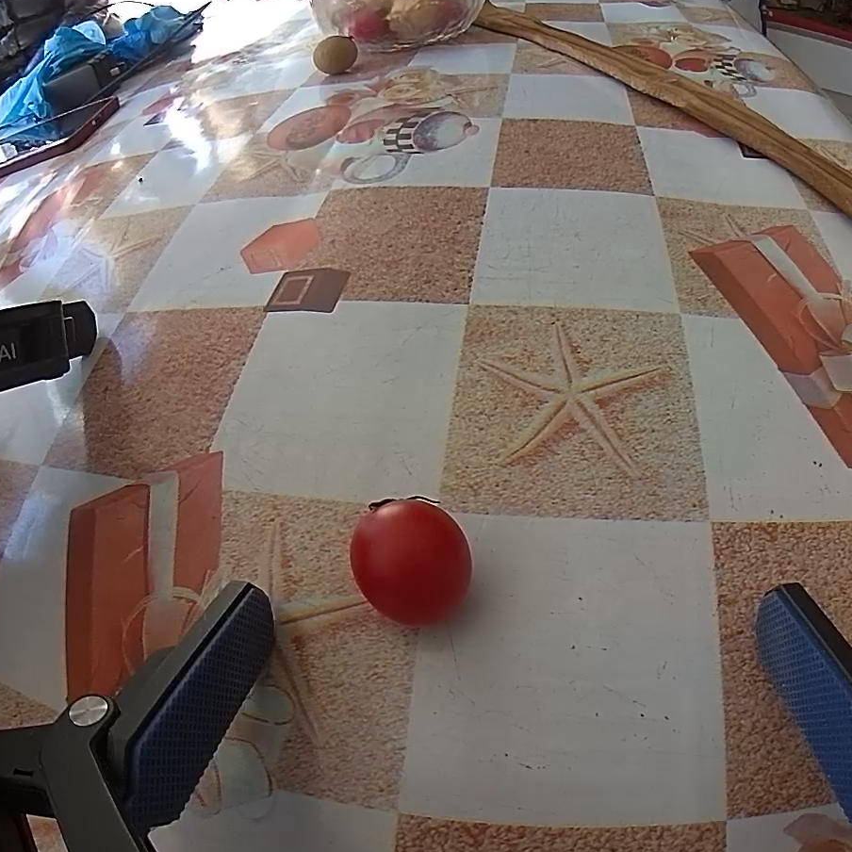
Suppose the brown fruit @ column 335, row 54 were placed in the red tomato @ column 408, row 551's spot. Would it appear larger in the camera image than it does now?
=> Yes.
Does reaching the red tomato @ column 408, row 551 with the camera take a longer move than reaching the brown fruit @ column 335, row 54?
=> No.
